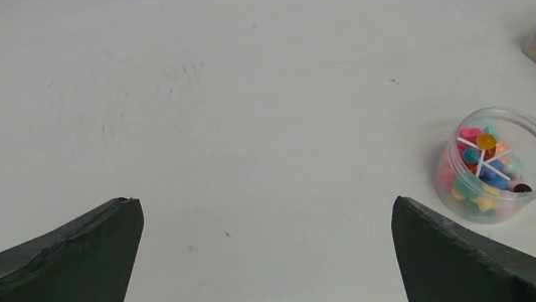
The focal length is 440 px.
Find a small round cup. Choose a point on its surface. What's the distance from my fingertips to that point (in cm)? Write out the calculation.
Where the fingertips would meet: pixel (263, 207), depth ≈ 14.9 cm
Small round cup: pixel (486, 196), depth ≈ 34.8 cm
Forward = object depth - fingertip depth = 34.8 - 14.9 = 19.9 cm
Right of the fingertips ≈ 17.6 cm
Down from the fingertips ≈ 1.7 cm
Total distance = sqrt(forward^2 + right^2 + down^2) = sqrt(19.9^2 + 17.6^2 + 1.7^2) = 26.6 cm
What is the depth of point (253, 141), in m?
0.447
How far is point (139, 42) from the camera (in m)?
0.534
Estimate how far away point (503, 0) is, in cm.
50.2
